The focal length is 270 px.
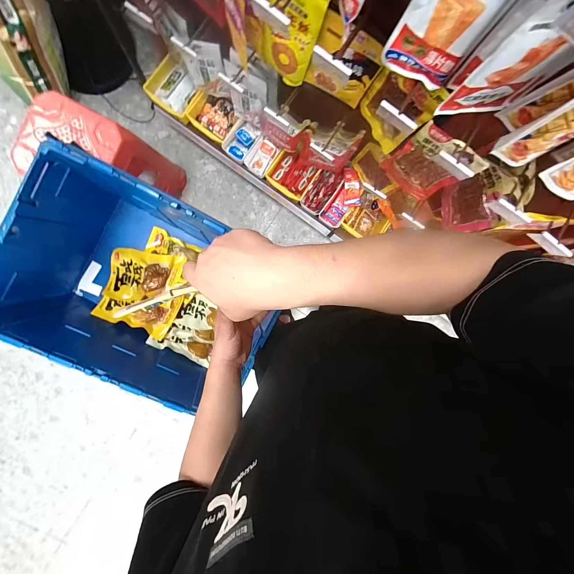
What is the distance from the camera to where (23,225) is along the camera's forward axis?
2.011 feet

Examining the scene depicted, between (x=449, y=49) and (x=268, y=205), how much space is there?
96.4 cm

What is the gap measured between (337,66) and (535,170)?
0.49 metres

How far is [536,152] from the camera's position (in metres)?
0.52

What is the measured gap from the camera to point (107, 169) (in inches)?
22.48

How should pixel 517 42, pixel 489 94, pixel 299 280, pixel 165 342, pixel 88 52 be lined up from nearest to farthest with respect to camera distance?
pixel 299 280 → pixel 517 42 → pixel 489 94 → pixel 165 342 → pixel 88 52

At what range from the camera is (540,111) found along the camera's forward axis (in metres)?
0.49

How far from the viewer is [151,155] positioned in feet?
3.39

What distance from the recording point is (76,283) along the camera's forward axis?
0.85 metres

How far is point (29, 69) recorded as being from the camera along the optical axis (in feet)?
3.46

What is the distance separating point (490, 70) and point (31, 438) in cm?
207.9

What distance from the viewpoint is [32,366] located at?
1.31 metres

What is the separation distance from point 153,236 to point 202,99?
2.189ft

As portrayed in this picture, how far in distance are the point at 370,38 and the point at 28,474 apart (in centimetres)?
217.3

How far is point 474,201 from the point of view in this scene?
2.377 feet

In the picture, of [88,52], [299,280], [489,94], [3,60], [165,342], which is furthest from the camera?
[88,52]

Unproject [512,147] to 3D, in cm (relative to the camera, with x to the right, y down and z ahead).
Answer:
(42.9, -26.6, 52.1)

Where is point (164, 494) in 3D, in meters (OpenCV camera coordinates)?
(-0.155, 0.263, 0.347)

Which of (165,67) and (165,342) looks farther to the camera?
(165,67)

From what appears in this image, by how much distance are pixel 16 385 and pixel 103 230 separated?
1087mm

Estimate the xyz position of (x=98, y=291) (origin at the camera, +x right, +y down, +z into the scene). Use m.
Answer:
(-0.595, 0.015, 0.866)

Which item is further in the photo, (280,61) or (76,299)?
(76,299)
